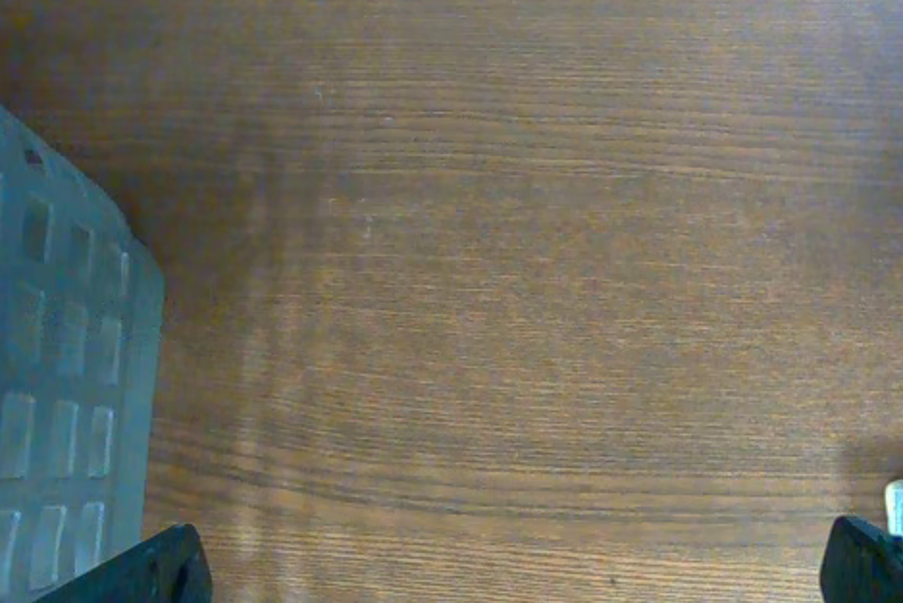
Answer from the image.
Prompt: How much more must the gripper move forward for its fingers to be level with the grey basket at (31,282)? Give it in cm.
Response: 13

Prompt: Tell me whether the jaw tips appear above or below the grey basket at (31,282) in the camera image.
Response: below

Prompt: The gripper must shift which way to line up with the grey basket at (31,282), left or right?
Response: left

